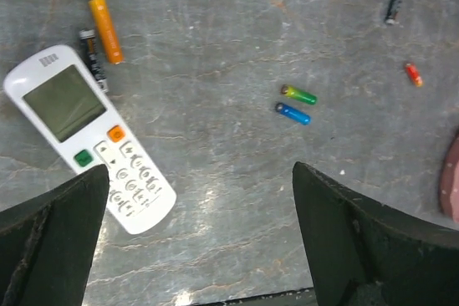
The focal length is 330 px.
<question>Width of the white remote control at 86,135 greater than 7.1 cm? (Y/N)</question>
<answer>N</answer>
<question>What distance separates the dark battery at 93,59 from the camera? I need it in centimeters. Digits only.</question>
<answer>21.7</answer>
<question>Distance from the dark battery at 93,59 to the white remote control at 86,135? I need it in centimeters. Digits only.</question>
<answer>5.0</answer>
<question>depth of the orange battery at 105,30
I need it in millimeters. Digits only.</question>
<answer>218</answer>
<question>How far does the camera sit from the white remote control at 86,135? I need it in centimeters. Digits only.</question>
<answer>21.2</answer>
